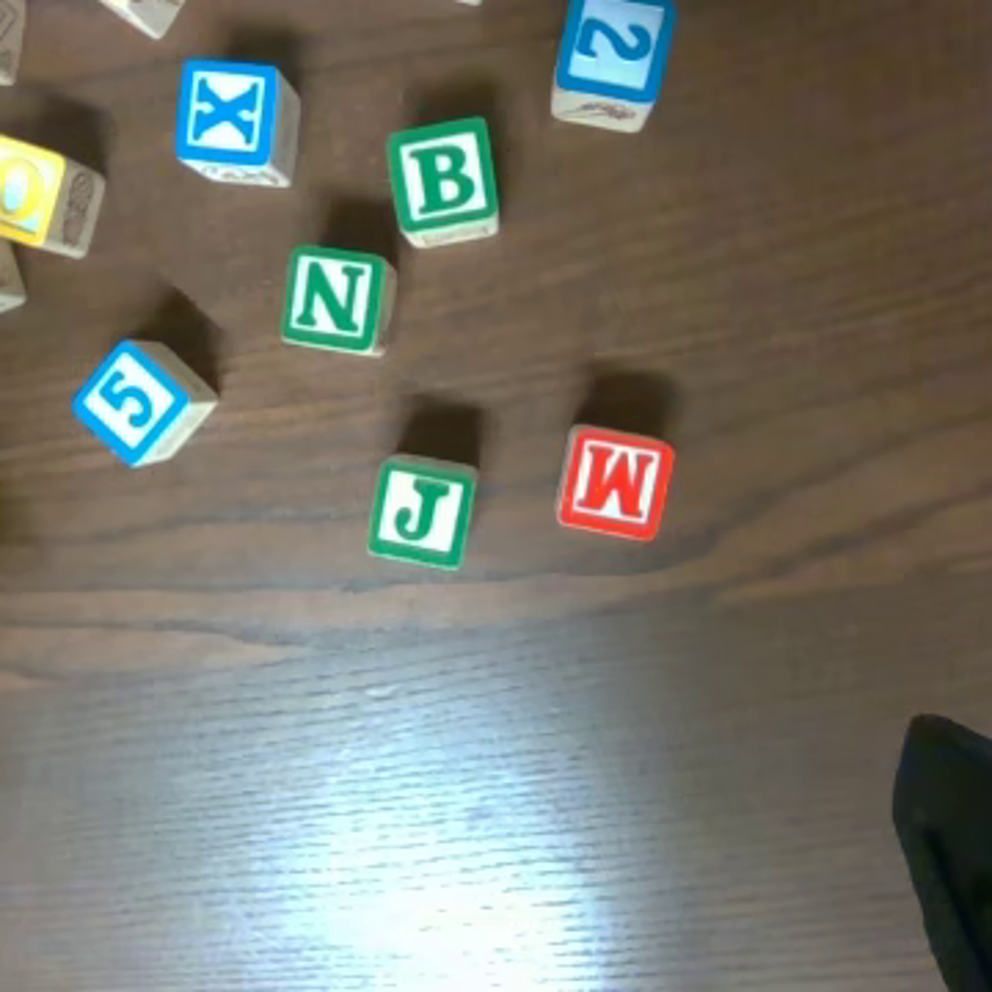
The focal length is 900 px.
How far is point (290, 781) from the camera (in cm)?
32.7
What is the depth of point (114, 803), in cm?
33.7
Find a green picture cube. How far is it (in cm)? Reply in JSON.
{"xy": [439, 155], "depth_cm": 26.6}
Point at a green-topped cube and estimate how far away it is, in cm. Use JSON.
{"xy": [343, 279], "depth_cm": 27.3}
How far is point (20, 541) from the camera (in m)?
0.328
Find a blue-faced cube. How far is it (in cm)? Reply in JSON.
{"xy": [238, 125], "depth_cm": 27.1}
